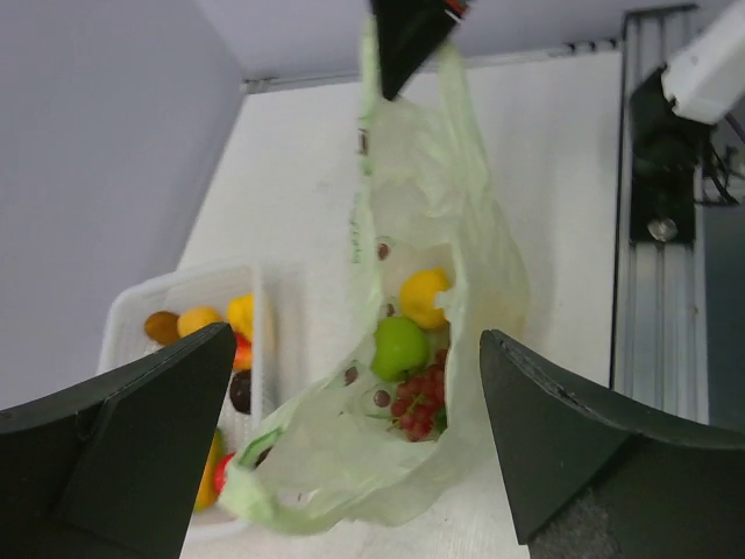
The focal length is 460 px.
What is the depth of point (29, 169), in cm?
60.6
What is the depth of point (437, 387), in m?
0.54
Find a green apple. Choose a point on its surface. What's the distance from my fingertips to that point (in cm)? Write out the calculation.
Where the fingertips would meet: at (354, 337), depth ~ 14.9 cm
Green apple: at (399, 346), depth ~ 54.6 cm
Ahead = object depth - fingertip depth = 54.6 - 14.9 = 39.7 cm
Right of the fingertips ~ 4.0 cm
Down from the fingertips ~ 5.6 cm
Straight-line distance = sqrt(ahead**2 + right**2 + down**2) = sqrt(39.7**2 + 4.0**2 + 5.6**2) = 40.3 cm
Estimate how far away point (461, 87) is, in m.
0.38
